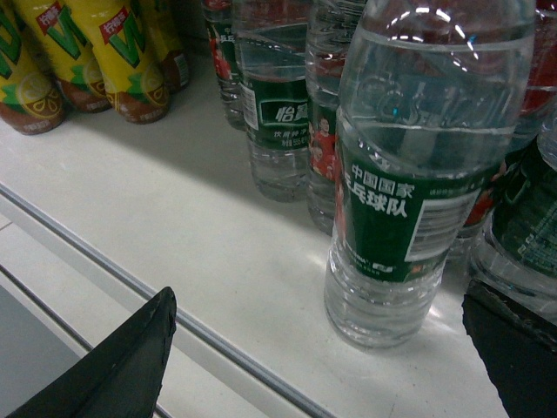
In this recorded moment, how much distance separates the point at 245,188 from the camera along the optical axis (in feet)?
1.071

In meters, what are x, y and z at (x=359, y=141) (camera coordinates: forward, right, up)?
(0.116, 0.025, 0.025)

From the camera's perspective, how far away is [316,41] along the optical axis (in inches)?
7.05

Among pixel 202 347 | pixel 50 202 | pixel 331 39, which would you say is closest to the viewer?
pixel 331 39

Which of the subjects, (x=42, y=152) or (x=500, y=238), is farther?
(x=42, y=152)

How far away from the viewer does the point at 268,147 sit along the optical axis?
10.36 inches

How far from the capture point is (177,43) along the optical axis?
0.412m

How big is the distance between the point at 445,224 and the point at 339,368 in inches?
5.09

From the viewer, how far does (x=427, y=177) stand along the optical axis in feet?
0.347

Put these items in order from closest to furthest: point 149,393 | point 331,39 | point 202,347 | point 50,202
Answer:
1. point 149,393
2. point 331,39
3. point 202,347
4. point 50,202

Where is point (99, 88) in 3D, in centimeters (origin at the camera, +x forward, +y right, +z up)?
(41.0, -22.2, 15.4)

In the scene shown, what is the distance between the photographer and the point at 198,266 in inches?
10.60

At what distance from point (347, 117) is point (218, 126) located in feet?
0.988

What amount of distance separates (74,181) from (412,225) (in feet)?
1.130

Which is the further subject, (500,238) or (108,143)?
(108,143)

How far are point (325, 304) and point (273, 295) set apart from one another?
4.0 centimetres

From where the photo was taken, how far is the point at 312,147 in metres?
0.228

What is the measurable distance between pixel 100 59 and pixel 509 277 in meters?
0.402

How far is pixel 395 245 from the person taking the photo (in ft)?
0.420

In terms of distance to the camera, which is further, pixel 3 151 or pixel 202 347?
pixel 3 151

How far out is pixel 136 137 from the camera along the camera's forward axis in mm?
392

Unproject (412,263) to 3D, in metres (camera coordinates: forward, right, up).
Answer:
(0.135, 0.049, -0.018)

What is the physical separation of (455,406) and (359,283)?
10.3cm
